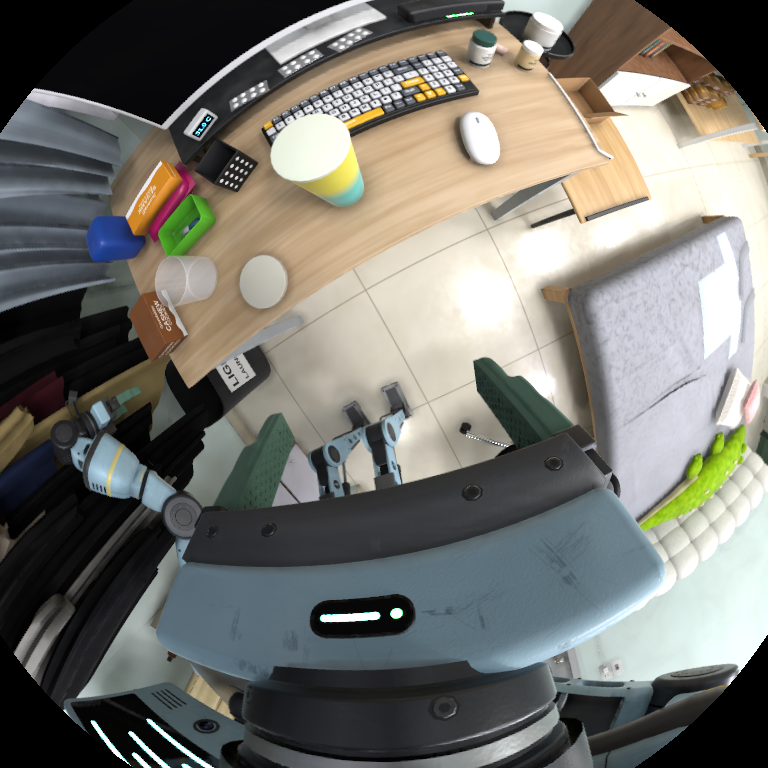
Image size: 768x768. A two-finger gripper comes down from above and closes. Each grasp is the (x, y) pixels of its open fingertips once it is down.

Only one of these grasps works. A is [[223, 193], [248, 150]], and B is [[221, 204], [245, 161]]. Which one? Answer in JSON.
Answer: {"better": "A", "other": "finger_hits_object"}

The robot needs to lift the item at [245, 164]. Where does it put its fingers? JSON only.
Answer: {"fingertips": [[221, 192], [249, 151]]}

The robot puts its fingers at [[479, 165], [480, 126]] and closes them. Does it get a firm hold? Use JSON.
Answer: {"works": false, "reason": "finger_hits_object"}

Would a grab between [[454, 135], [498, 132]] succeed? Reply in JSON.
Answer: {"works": true}

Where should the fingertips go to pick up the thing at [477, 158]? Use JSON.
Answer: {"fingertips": [[455, 140], [500, 141]]}

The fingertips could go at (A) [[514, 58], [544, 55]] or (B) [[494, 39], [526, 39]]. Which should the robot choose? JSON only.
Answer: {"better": "A", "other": "misses"}

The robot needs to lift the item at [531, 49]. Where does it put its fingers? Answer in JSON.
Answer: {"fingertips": [[513, 48], [542, 63]]}

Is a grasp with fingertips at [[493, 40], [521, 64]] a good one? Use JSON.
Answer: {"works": false, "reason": "slips"}

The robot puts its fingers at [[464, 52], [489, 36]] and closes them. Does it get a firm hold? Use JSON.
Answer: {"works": true}

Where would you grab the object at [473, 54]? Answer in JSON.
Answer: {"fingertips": [[463, 41], [500, 52]]}

